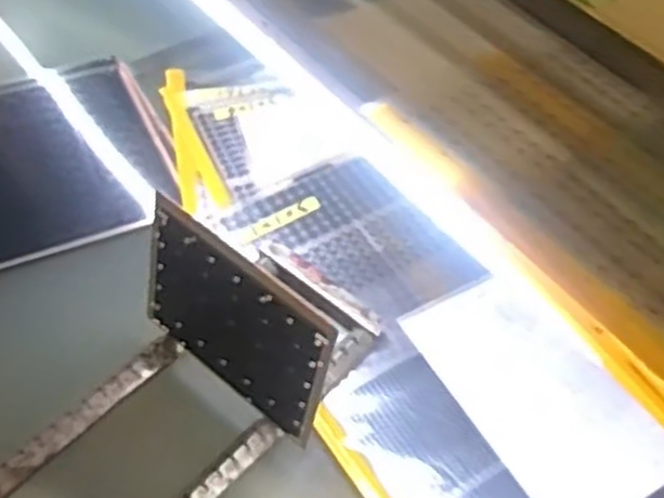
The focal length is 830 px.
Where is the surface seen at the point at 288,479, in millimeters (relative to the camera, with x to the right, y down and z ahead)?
(-44, 236, 851)

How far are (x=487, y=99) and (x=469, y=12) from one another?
15.0 cm

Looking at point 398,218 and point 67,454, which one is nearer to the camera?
point 67,454

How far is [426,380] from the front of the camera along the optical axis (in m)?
0.942

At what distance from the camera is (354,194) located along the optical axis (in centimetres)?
109.4

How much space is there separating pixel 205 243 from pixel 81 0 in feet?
4.639

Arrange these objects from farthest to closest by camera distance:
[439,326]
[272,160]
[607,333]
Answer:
[272,160] → [439,326] → [607,333]

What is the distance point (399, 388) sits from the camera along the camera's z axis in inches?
36.71

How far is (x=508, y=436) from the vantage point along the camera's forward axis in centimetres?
91.3

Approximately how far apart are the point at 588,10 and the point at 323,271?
541 millimetres

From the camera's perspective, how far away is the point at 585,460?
89.0 centimetres

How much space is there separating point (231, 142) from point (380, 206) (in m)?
0.228

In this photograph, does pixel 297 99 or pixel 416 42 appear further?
pixel 297 99

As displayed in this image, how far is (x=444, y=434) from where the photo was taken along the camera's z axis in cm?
89.8

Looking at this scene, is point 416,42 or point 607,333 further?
point 416,42

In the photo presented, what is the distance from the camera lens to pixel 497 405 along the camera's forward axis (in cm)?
93.9

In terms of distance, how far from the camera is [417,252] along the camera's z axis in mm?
1037

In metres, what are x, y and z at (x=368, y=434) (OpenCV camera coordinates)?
(0.039, 0.198, 0.885)

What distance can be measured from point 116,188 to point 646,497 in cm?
72.4

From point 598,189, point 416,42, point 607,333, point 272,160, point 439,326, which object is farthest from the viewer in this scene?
point 272,160

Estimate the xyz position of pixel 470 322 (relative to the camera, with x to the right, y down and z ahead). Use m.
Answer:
(0.166, 0.087, 0.988)

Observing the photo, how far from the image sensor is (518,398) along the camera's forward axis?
3.091ft

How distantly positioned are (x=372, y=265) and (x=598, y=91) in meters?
0.359
